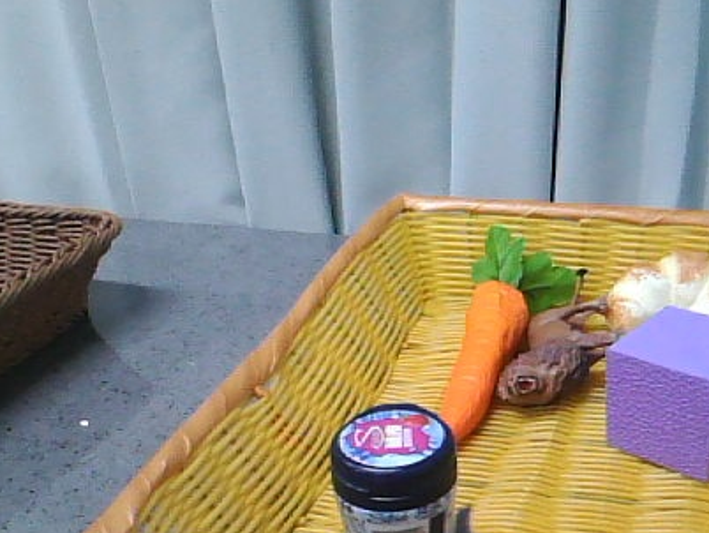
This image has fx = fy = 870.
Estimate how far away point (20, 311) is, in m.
0.526
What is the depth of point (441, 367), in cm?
53.6
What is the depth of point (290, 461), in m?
0.425
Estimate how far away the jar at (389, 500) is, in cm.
32.5
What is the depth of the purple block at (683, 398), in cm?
44.9
